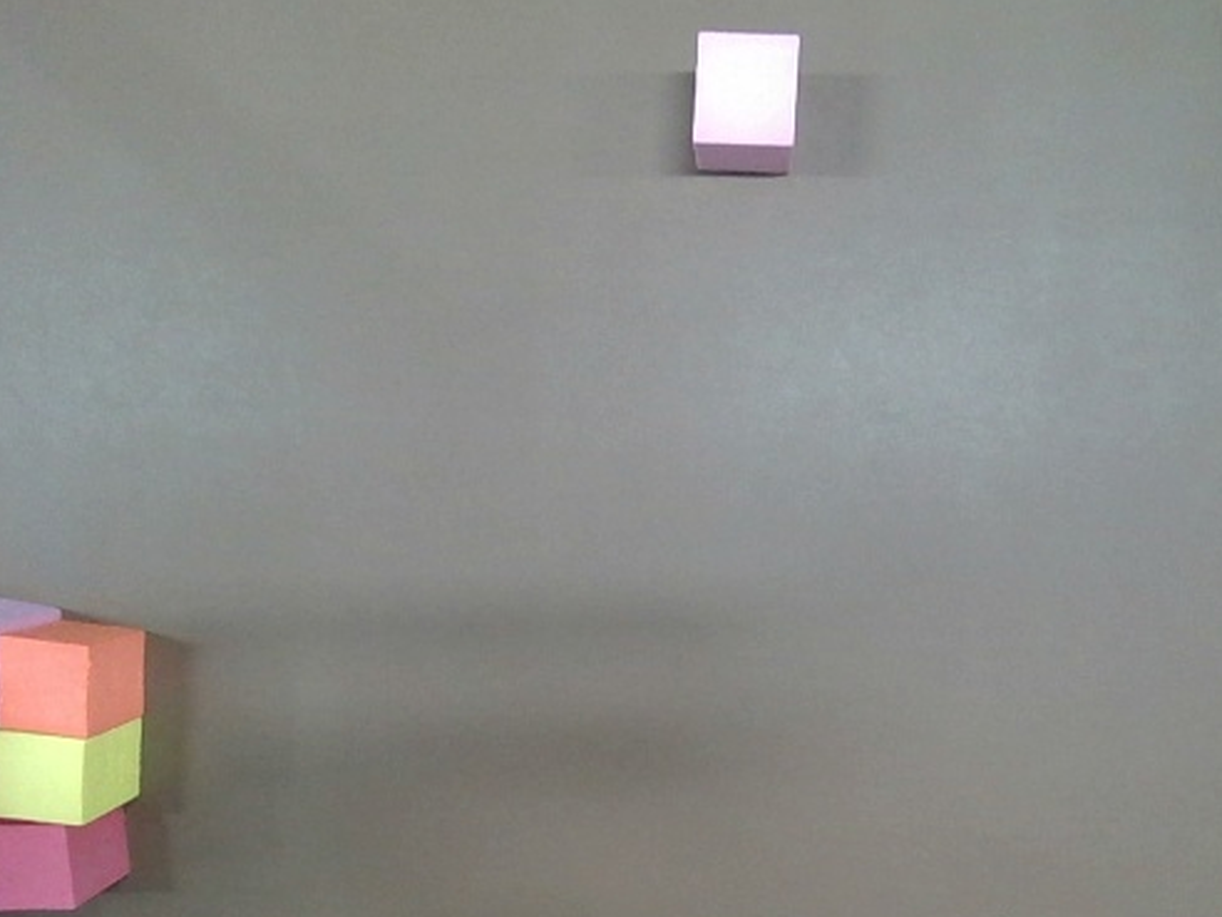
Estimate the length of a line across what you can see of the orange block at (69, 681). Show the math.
Actual size ≈ 7.6 cm
Endpoints: (69, 622), (69, 734)
Size in the image = 734 - 622 = 112 px
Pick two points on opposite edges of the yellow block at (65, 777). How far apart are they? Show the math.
Actual size ≈ 5.8 cm
Endpoints: (63, 737), (69, 823)
Size in the image = √((69 - 63)² + (823 - 737)²) = 86 px
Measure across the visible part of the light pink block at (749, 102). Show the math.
Actual size ≈ 5.7 cm
Endpoints: (697, 100), (796, 105)
Size in the image = √((796 - 697)² + (105 - 100)²) = 99 px
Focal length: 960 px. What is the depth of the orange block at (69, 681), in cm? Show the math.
Depth = focal length × actual size / size in the image = 960 × 7.6 / 112 = 65.1 cm
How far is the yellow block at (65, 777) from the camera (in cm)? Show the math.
Depth = focal length × actual size / size in the image = 960 × 5.8 / 86 = 64.7 cm
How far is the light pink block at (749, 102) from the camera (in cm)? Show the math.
Depth = focal length × actual size / size in the image = 960 × 5.7 / 99 = 55.3 cm
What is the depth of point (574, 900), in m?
0.691
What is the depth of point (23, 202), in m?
0.630
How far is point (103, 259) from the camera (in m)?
0.634
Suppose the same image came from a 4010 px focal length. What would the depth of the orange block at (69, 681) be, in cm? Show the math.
Depth = focal length × actual size / size in the image = 4010 × 7.6 / 112 = 272.1 cm
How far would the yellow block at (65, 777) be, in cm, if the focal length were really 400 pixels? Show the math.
Depth = focal length × actual size / size in the image = 400 × 5.8 / 86 = 27.0 cm
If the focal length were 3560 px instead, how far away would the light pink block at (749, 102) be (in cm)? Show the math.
Depth = focal length × actual size / size in the image = 3560 × 5.7 / 99 = 205.0 cm
